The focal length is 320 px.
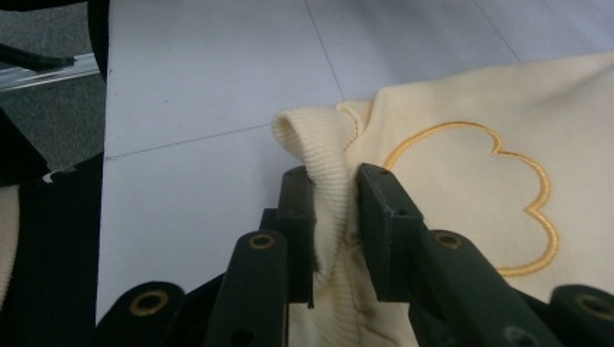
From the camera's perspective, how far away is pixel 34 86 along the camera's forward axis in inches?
37.52

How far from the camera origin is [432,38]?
164mm

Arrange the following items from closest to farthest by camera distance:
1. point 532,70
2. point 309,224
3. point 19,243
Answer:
point 309,224
point 532,70
point 19,243

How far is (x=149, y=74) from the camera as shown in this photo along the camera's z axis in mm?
153

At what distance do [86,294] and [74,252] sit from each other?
0.028 metres

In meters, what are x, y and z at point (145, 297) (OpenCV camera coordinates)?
(-0.029, 0.023, 0.057)

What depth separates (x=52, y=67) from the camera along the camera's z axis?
0.967m

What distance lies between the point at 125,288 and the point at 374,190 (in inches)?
3.68

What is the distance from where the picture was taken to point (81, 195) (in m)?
0.205

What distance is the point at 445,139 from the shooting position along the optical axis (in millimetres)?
122

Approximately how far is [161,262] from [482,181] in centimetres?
11.8

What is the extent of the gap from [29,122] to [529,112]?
1185 mm

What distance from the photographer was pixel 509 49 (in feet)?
0.527

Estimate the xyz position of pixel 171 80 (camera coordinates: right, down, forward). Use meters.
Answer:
(-0.065, -0.046, 0.152)

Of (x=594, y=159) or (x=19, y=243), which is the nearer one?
(x=594, y=159)

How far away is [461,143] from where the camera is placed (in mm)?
120

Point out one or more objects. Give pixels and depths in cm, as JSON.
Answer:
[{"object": "ribbed cuff", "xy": [319, 145], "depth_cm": 9.3}]

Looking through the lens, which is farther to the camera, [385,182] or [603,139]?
[603,139]
